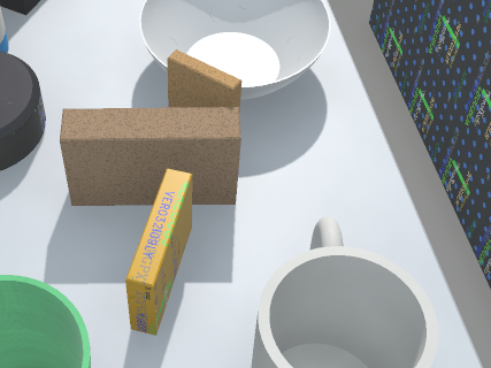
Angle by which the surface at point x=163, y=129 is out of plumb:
90 degrees
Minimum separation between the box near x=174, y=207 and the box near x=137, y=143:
0.013 m
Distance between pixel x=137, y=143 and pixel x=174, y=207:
0.045 m
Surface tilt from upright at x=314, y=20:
30 degrees
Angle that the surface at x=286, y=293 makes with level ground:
89 degrees
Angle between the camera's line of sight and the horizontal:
52 degrees
